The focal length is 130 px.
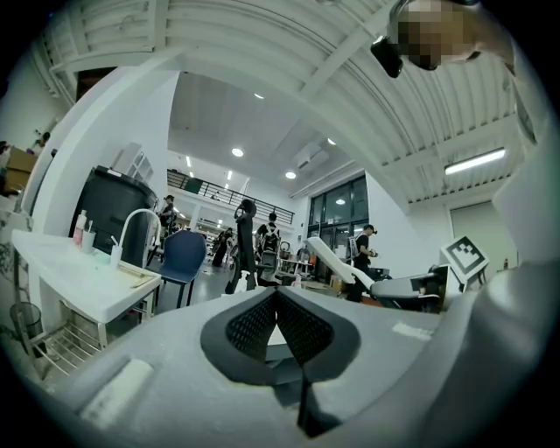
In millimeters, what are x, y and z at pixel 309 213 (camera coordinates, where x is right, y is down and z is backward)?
(1674, -500, -6777)

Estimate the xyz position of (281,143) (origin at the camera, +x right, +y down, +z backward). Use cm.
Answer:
(16.4, -320.1, -490.1)

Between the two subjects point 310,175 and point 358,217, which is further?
point 310,175

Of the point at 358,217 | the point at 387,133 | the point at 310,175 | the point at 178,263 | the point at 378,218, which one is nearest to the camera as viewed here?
the point at 178,263

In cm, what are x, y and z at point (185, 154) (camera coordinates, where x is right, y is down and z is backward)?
(-416.8, -312.1, -494.0)

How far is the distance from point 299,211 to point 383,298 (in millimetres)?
7152

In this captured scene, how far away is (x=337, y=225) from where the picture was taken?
520.5 centimetres

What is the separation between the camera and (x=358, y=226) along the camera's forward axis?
4.424 meters

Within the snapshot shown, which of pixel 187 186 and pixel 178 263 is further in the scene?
pixel 187 186

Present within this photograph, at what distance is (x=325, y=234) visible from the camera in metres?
5.608

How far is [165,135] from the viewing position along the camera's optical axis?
7.385ft

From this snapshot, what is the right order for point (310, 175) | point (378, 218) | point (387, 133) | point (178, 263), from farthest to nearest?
1. point (310, 175)
2. point (378, 218)
3. point (387, 133)
4. point (178, 263)

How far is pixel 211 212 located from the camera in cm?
554.9

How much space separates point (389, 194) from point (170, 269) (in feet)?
12.348

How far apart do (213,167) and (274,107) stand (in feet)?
12.659

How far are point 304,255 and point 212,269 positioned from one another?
153.72 inches

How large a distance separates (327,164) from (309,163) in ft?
2.654

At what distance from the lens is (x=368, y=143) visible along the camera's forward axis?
160.9cm

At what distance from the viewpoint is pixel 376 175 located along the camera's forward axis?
6.305 feet

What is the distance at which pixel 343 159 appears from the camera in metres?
4.774

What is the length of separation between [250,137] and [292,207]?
428.4cm

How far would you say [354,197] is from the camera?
4799 mm

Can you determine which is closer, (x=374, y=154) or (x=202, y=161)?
(x=374, y=154)
